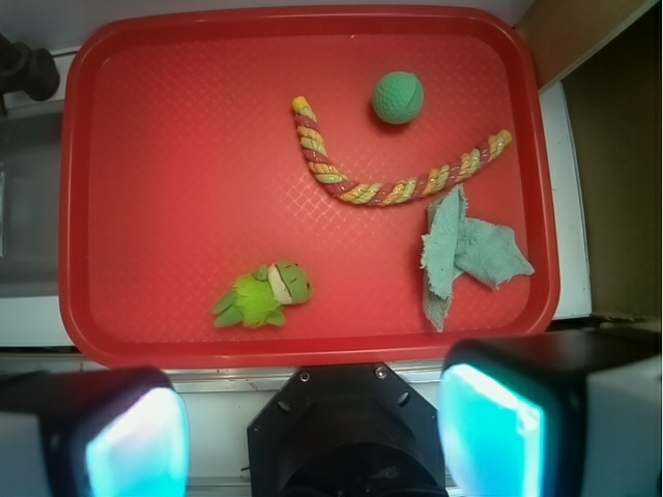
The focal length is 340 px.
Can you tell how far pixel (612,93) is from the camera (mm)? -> Somewhere near 256 millimeters.
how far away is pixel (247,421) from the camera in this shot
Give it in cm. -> It's 28.3 centimeters away.
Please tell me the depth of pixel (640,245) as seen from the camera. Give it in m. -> 0.245 meters or so.
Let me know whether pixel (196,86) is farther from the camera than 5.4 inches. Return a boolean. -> true
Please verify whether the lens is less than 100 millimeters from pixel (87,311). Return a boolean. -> false
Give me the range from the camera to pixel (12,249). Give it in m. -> The camera is 0.292 meters from pixel (12,249).
